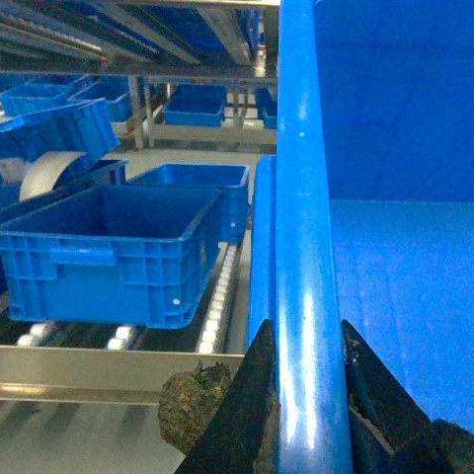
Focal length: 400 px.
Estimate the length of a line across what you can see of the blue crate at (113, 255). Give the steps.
Actual span ≈ 42.1 cm
Edge pixels: (1, 253), (216, 258)
Span in pixels = sqrt((216 - 1)^2 + (258 - 253)^2) = 215 px
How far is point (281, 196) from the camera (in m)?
0.118
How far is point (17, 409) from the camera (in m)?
0.947
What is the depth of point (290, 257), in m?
0.105
